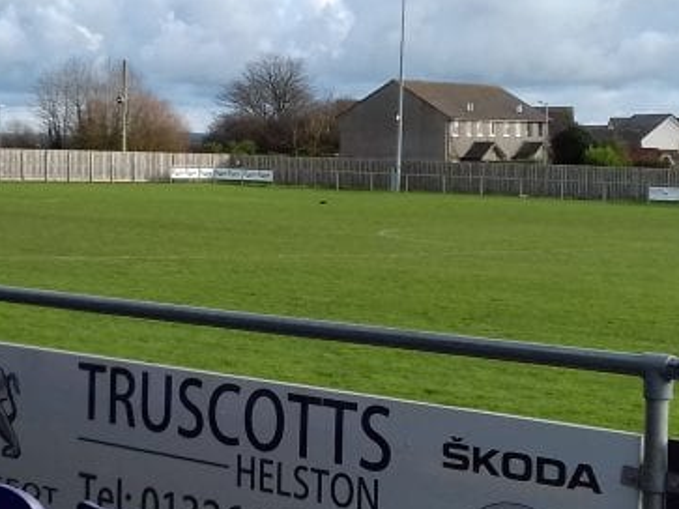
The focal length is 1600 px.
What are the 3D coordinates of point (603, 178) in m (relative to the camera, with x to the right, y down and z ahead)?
(12.24, -3.57, 76.66)

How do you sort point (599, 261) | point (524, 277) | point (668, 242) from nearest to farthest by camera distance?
point (524, 277)
point (599, 261)
point (668, 242)

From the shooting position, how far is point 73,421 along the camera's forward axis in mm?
4578

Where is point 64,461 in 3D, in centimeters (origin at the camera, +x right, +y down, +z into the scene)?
(-80, 60, 462)

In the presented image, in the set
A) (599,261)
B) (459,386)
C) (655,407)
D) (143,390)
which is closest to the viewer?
(655,407)

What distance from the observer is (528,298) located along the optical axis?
70.4 ft

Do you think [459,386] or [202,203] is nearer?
[459,386]

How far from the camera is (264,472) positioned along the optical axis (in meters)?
4.20

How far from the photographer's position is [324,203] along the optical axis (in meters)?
58.3

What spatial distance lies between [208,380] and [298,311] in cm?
1429

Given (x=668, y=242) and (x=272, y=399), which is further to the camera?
(x=668, y=242)

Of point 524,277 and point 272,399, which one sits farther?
point 524,277

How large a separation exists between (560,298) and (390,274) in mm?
3899

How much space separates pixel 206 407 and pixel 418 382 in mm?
8801

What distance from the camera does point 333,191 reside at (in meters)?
76.1

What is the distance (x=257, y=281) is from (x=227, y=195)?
1654 inches

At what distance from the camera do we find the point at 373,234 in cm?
3651

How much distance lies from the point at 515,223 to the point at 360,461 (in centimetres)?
4064

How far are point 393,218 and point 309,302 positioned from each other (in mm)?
26393

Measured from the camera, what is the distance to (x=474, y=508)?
3876 millimetres

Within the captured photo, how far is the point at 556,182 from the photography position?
78.8 m

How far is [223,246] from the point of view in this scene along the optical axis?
1196 inches

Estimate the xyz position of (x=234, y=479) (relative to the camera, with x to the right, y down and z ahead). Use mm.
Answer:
(-277, 594, 4240)
